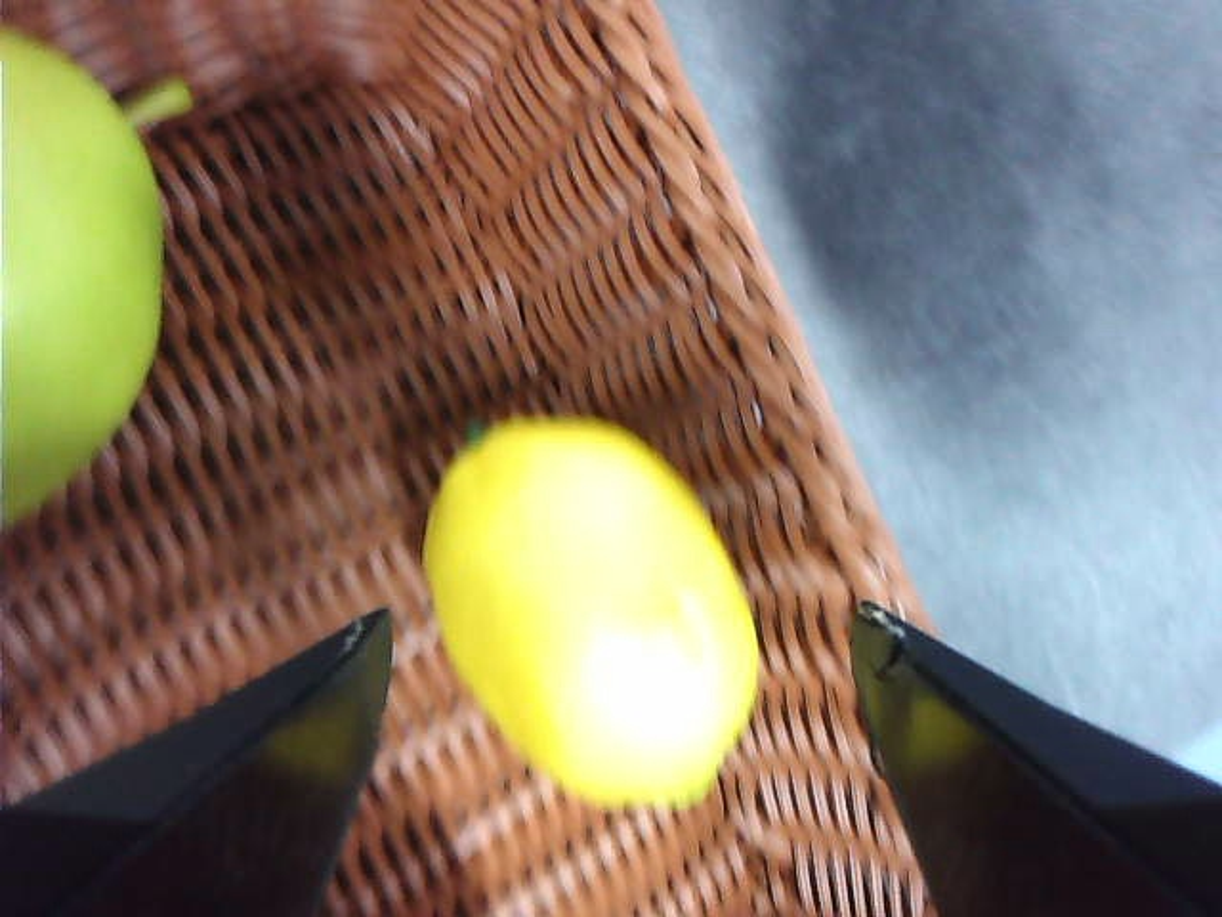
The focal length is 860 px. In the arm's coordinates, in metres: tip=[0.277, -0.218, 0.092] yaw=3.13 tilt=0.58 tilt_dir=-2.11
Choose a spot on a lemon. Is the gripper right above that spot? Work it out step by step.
Lemon: pixel (594, 608)
Where the gripper would land: (589, 627)
Gap right in the image ≈ 0.001 m
Gap up in the image ≈ 0.004 m
Image right, in the arm's axes = (cos(yaw), sin(yaw)) = (cos(3.13), sin(3.13)) = (-1.000, 0.012)
Image up, in the arm's axes = (-sin(yaw), cos(yaw)) = (-0.012, -1.000)
Move = gap right * image right + gap up * image up = 0.001 * (-1.000, 0.012) + 0.004 * (-0.012, -1.000) = (-0.001, -0.004) m
Target = tip + move = (0.277, -0.218) + (-0.001, -0.004) = (0.276, -0.222) m
Distance to move = sqrt((-0.001)^2 + (-0.004)^2) = 0.004 m
Lined up (within 0.02 m)? 0.004 < 0.02, so yes
